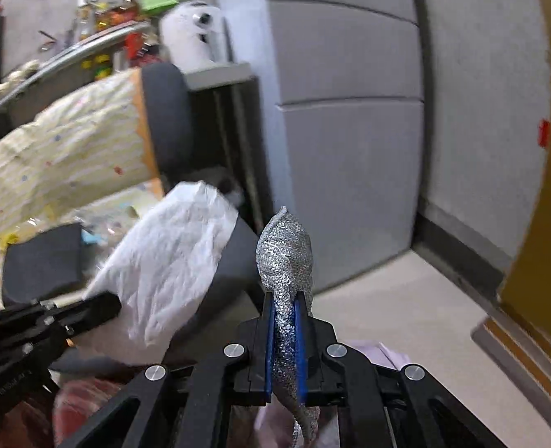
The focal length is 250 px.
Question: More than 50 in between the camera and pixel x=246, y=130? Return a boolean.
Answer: False

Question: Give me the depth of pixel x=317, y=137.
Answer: 58.7 cm, roughly.

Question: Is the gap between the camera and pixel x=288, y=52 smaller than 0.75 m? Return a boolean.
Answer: True

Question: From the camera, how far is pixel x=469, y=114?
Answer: It's 57.8 cm away.

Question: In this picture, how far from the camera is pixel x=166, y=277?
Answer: About 15.7 cm from the camera.

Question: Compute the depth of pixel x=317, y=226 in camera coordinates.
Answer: Around 70.7 cm.

